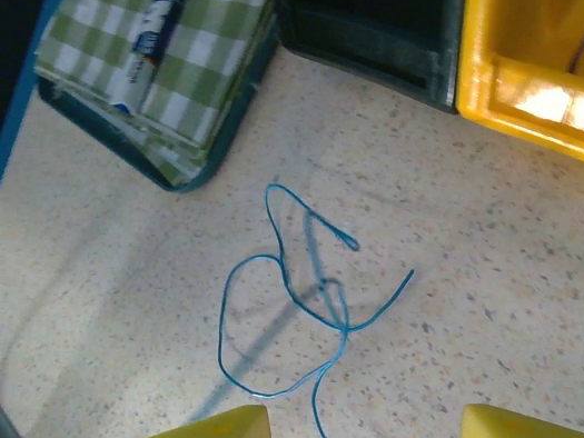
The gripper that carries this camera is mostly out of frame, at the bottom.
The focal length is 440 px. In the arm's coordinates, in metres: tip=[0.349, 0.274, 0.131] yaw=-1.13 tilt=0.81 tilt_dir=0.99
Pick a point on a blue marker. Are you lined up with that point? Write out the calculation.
Blue marker: at (159, 21)
Going straight down, the gripper lands at: (490, 390)
Offset right in the image ≈ -0.223 m
Offset up in the image ≈ 0.266 m
Image right, in the arm's axes = (cos(yaw), sin(yaw)) = (cos(-1.13), sin(-1.13)) = (0.427, -0.904)
Image up, in the arm's axes = (-sin(yaw), cos(yaw)) = (0.904, 0.427)
Move = offset right · image right + offset up · image up = -0.223 · (0.427, -0.904) + 0.266 · (0.904, 0.427) = (0.145, 0.315) m
Target = tip + move = (0.349, 0.274) + (0.145, 0.315) = (0.494, 0.589) m
Distance to move = √(0.145² + 0.315²) = 0.347 m
Lined up (within 0.02 m)? 0.347 ≥ 0.02, so no
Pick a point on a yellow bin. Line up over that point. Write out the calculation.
Yellow bin: at (517, 89)
Going straight down, the gripper lands at: (490, 390)
Offset right in the image ≈ 0.029 m
Offset up in the image ≈ 0.112 m
Image right, in the arm's axes = (cos(yaw), sin(yaw)) = (cos(-1.13), sin(-1.13)) = (0.427, -0.904)
Image up, in the arm's axes = (-sin(yaw), cos(yaw)) = (0.904, 0.427)
Move = offset right · image right + offset up · image up = 0.029 · (0.427, -0.904) + 0.112 · (0.904, 0.427) = (0.114, 0.022) m
Target = tip + move = (0.349, 0.274) + (0.114, 0.022) = (0.463, 0.296) m
Distance to move = √(0.114² + 0.022²) = 0.116 m
Already lined up (within 0.02 m)? 0.116 ≥ 0.02, so no
